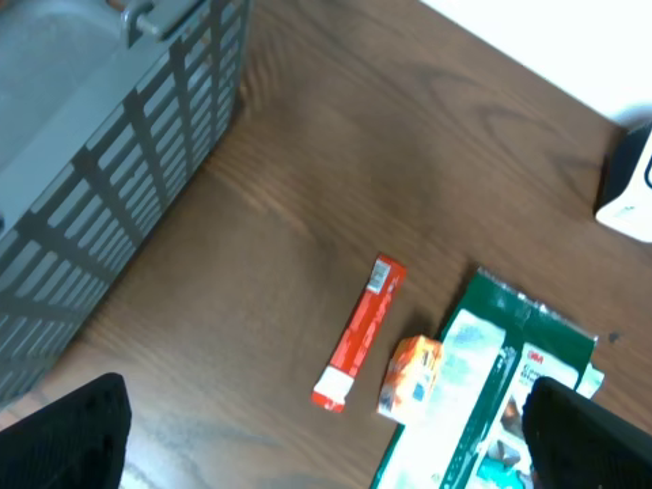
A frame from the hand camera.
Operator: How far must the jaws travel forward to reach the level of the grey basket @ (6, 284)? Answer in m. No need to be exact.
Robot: About 0.11 metres.
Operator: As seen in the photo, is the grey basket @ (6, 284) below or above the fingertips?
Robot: Above.
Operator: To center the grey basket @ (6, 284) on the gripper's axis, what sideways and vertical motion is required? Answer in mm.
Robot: Left by 154 millimetres, down by 36 millimetres.
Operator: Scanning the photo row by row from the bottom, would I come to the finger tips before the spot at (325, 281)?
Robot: Yes.
